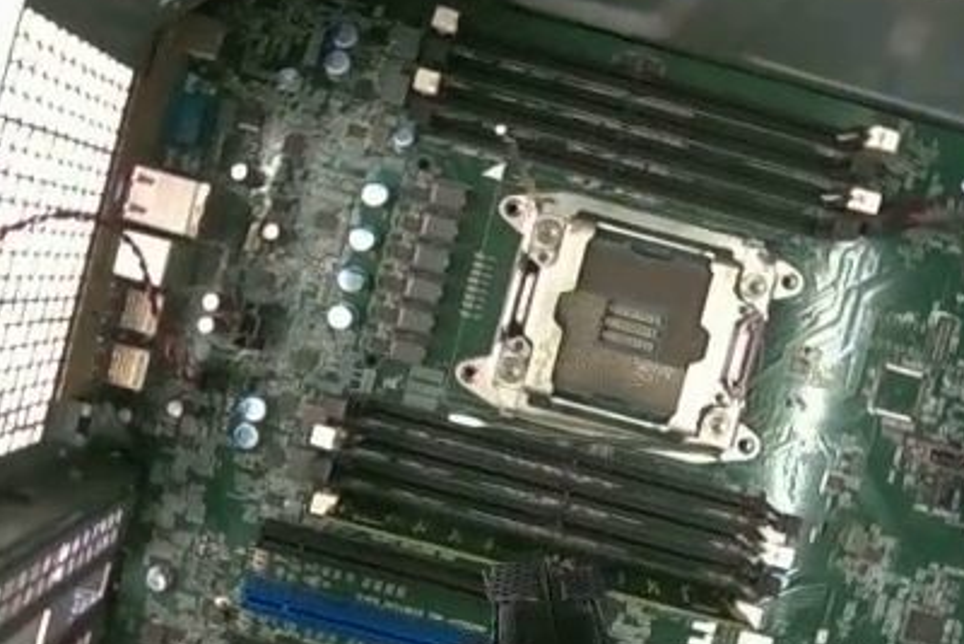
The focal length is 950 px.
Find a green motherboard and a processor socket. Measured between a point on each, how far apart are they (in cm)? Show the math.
Green motherboard: pixel (381, 133), depth ≈ 31.3 cm
Processor socket: pixel (627, 338), depth ≈ 31.1 cm
Gap in the image plane ≈ 10.5 cm
Depth gap = 31.3 - 31.1 = 0.2 cm
Straight-line distance = sqrt(gap in the image plane^2 + depth gap^2) = sqrt(10.5^2 + 0.2^2) = 10.5 cm
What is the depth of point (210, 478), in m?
0.313
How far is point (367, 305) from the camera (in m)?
0.313
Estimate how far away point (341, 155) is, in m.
0.313
